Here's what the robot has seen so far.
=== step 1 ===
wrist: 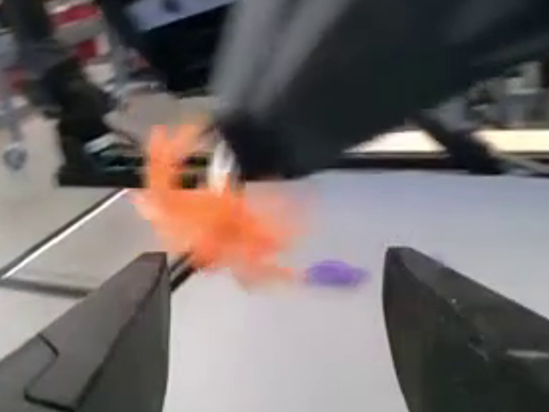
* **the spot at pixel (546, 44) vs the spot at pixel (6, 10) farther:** The spot at pixel (6, 10)
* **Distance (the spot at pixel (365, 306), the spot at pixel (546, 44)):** 354 mm
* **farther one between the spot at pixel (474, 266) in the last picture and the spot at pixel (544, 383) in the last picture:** The spot at pixel (474, 266) in the last picture
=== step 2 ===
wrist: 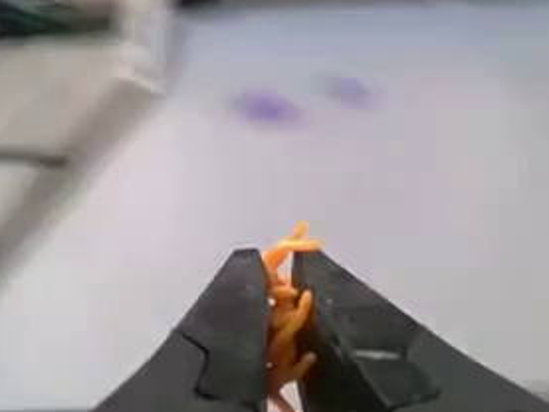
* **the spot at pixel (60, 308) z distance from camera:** 354 mm
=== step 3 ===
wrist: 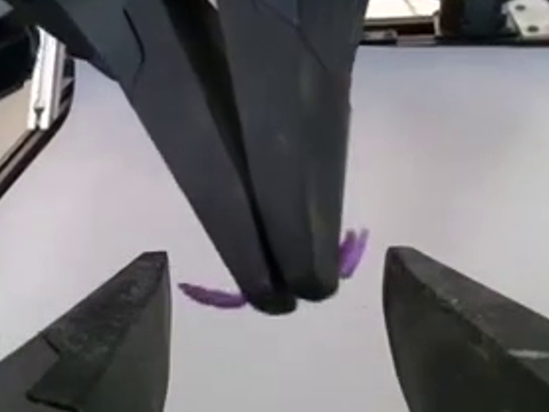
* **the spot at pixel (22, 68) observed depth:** 155 mm
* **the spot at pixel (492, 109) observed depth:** 489 mm
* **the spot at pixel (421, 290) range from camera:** 91 mm
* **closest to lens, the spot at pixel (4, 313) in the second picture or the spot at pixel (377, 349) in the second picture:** The spot at pixel (377, 349) in the second picture
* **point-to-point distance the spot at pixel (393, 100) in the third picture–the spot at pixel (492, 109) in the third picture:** 73 mm
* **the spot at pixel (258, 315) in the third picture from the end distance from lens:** 451 mm
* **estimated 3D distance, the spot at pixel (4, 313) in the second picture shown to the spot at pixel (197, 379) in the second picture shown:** 333 mm
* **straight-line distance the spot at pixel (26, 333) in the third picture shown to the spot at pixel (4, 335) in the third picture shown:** 12 mm
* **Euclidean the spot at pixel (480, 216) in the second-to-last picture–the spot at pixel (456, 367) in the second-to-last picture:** 307 mm
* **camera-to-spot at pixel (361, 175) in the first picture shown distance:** 659 mm
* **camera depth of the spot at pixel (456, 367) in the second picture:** 69 mm
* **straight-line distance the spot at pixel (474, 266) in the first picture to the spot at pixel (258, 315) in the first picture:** 157 mm
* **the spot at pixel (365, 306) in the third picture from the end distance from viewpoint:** 445 mm
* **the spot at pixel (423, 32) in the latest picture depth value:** 608 mm
